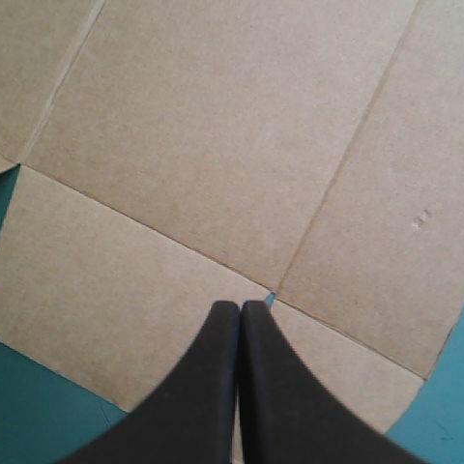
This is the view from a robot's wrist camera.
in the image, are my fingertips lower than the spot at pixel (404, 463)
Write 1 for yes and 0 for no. 0.
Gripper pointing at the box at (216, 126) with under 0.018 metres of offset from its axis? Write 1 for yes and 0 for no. 0
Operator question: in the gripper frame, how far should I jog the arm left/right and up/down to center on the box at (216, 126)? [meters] It's 0.011 metres left and 0.027 metres up.
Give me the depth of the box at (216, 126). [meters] It's roughly 0.244 metres from the lens.
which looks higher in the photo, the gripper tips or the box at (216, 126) The box at (216, 126) is higher in the photo.
